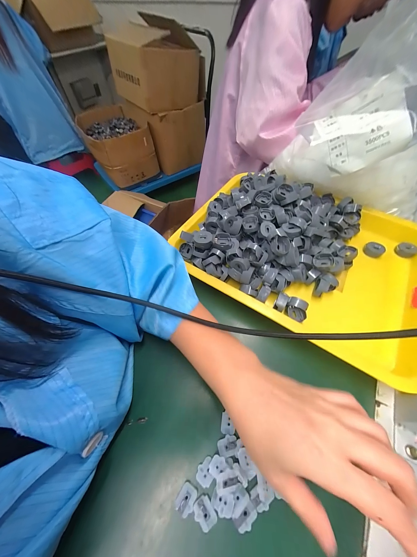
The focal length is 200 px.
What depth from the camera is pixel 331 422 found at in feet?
0.467

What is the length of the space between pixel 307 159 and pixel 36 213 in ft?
1.262

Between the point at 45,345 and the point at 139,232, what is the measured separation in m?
0.166

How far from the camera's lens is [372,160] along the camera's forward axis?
28.9 centimetres

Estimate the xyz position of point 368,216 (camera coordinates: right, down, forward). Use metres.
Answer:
(0.298, -0.116, 0.366)

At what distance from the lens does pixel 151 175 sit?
1.469 metres

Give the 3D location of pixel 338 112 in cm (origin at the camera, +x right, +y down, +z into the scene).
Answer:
(19.0, -24.2, 28.7)

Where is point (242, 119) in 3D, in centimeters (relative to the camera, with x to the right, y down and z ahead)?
(8.2, -38.5, 47.5)

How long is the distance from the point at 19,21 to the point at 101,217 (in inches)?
89.96

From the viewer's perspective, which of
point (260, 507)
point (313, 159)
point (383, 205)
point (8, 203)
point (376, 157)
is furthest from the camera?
point (383, 205)

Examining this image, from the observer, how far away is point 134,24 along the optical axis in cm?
143.8

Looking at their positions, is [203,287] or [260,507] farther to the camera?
[203,287]

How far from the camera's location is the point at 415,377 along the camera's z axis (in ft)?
0.705

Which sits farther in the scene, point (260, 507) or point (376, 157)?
point (376, 157)

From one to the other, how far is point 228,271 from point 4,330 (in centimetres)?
23.6

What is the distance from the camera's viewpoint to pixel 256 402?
16.0 centimetres

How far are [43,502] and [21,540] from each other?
0.018m

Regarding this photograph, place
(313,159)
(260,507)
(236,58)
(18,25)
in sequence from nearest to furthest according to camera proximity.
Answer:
(260,507), (313,159), (236,58), (18,25)

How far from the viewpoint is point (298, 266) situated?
0.292 m

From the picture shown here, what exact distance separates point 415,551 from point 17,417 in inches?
10.17

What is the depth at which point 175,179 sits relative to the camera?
1.648 meters

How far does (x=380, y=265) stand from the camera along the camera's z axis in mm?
336

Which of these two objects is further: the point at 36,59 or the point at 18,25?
the point at 36,59
